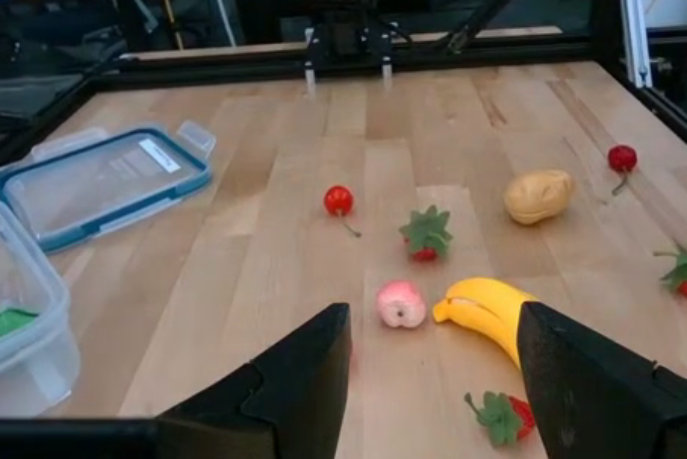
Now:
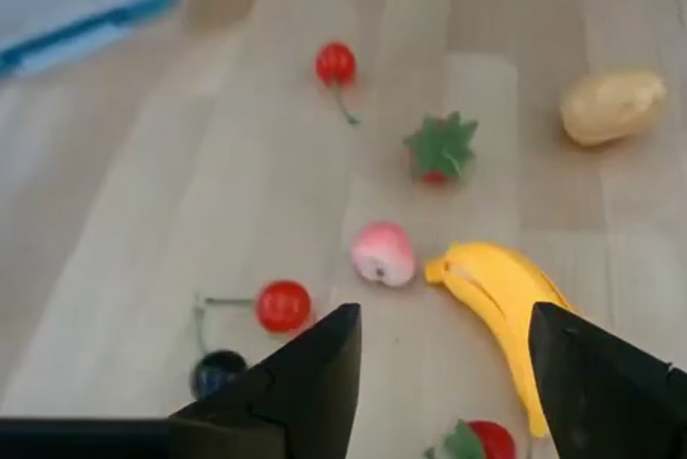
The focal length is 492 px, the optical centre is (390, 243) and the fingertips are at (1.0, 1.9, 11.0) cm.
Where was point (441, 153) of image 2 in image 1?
[427, 234]
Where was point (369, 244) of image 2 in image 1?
[390, 293]
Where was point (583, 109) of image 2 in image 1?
[519, 196]
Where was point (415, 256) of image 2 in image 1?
[424, 302]
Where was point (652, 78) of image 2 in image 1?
[560, 171]
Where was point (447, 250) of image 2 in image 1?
[446, 293]
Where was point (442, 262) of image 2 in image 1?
[445, 300]
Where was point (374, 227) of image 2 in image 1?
[391, 283]
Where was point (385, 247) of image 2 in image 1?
[401, 292]
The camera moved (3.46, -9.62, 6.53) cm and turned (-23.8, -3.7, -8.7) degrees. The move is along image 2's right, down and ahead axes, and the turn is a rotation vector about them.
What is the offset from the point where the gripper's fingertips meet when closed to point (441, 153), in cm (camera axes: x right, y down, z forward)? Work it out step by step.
Match in image 1: (427, 234)
Lens distortion: small
Without the rotation = (427, 234) rotated by (23.8, 3.7, 8.7) degrees = (483, 24)
Parallax in y = 24 - 153 = -129 px
Pixels from centre = 24 - 243 = -219 px
Depth = (focal length · move down - pixels from centre · move ahead) / parallax = (492 · (-9.62) - (-219) · 6.53) / (-129) = (-4733.04 - (-1430.07)) / (-129) = -3302.97 / (-129) = 25.6 cm
Right of the camera = (x - centre x) · depth / focal length = (441 - 390) · 25.6 / 492 = 2.7 cm
Down from the camera = (y - centre y) · depth / focal length = (153 - 243) · 25.6 / 492 = -4.7 cm
From the fingertips = (right, down, depth) - fingertips = (2.7, -4.7, 25.6) - (1.0, 1.9, 11.0) = (1.7, -6.6, 14.6) cm
Is that point where the fingertips would close? no
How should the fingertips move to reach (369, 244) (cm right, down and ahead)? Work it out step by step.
Match in image 1: (390, 293)
Lens distortion: small
Without the rotation = (390, 293) rotated by (23.8, 3.7, 8.7) degrees = (431, 86)
Parallax in y = 86 - 244 = -158 px
Pixels from centre = 86 - 243 = -157 px
Depth = (focal length · move down - pixels from centre · move ahead) / parallax = (492 · (-9.62) - (-157) · 6.53) / (-158) = (-4733.04 - (-1025.21)) / (-158) = -3707.83 / (-158) = 23.5 cm
Right of the camera = (x - centre x) · depth / focal length = (369 - 390) · 23.5 / 492 = -1.0 cm
Down from the camera = (y - centre y) · depth / focal length = (244 - 243) · 23.5 / 492 = 0.0 cm
From the fingertips = (right, down, depth) - fingertips = (-1.0, 0.0, 23.5) - (1.0, 1.9, 11.0) = (-2.0, -1.9, 12.5) cm
Is that point where the fingertips would close? no
